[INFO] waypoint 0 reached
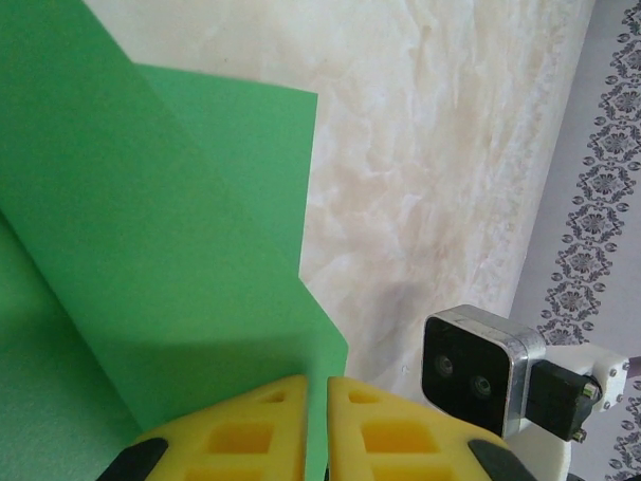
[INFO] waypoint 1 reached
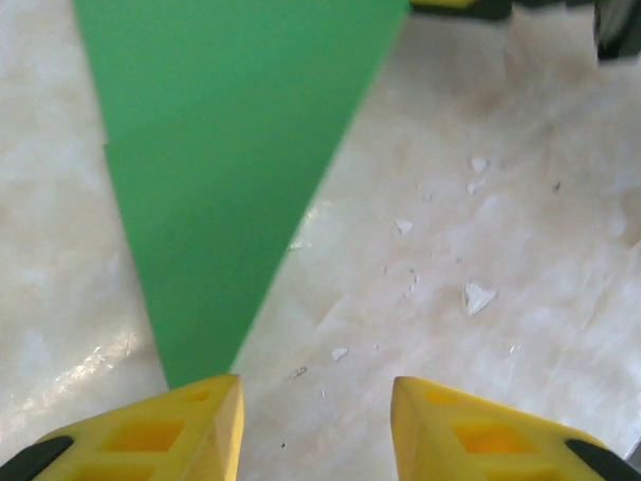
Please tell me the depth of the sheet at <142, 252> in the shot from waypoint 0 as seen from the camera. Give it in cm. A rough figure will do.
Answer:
6
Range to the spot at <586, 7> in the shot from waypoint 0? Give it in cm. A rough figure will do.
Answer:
51
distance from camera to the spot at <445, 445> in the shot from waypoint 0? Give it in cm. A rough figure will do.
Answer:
6
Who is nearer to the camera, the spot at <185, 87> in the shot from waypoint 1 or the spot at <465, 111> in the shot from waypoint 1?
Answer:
spot at <185, 87> in the shot from waypoint 1
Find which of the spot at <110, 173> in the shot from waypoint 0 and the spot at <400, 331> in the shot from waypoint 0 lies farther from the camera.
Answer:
spot at <400, 331> in the shot from waypoint 0
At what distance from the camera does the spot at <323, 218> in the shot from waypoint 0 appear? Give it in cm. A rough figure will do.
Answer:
12
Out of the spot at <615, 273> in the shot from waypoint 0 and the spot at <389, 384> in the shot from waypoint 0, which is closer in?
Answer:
spot at <389, 384> in the shot from waypoint 0
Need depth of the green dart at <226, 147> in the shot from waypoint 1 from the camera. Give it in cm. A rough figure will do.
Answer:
15
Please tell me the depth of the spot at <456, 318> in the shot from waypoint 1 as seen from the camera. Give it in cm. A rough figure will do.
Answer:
17
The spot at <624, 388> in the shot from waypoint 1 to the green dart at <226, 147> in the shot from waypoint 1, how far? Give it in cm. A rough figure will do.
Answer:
20
